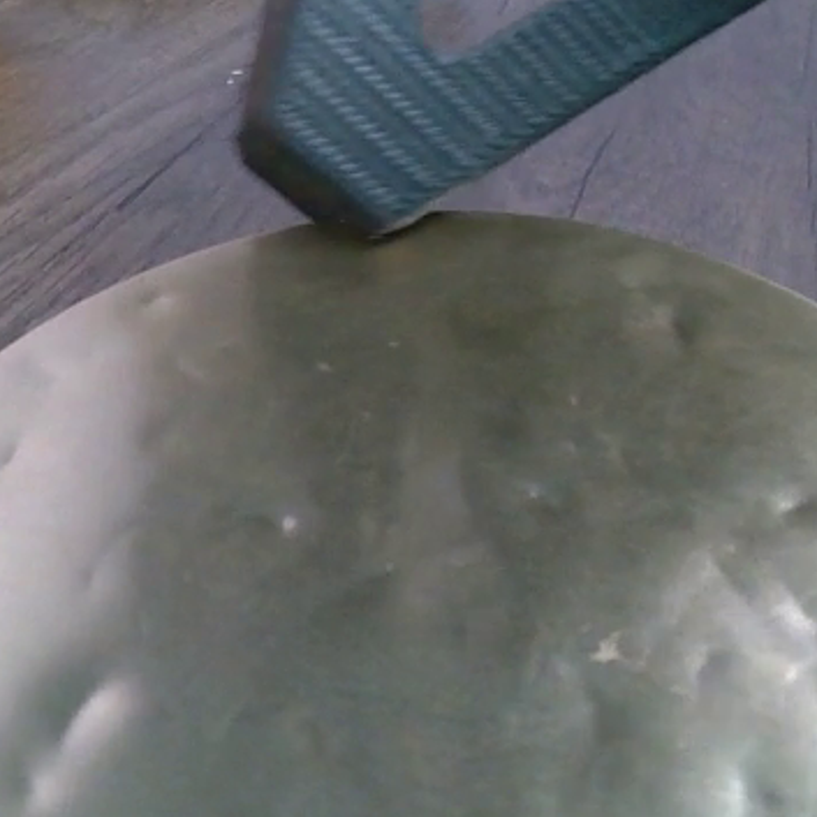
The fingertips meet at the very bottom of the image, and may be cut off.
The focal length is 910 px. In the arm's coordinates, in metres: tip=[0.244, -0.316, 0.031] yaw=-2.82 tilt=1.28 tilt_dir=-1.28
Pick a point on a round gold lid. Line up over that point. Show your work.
Round gold lid: at (482, 612)
Spot straight below the gripper: (438, 794)
Error right in the picture ≈ -0.001 m
Error up in the picture ≈ -0.012 m, ignoring height (the point only appears above the landing spot because of the viewpoint)
Picture right, in the arm's axes = (cos(yaw), sin(yaw)) = (cos(-2.82), sin(-2.82)) = (-0.949, -0.316)
Picture up, in the arm's axes = (-sin(yaw), cos(yaw)) = (0.316, -0.949)
Move = error right × picture right + error up × picture up = -0.001 × (-0.949, -0.316) + (-0.012) × (0.316, -0.949) = (-0.003, 0.012) m
Target = tip + move = (0.244, -0.316) + (-0.003, 0.012) = (0.241, -0.304) m
Distance to move = √((-0.003)² + 0.012²) = 0.012 m
Lined up before moving (within 0.02 m)? 0.012 < 0.02, so yes
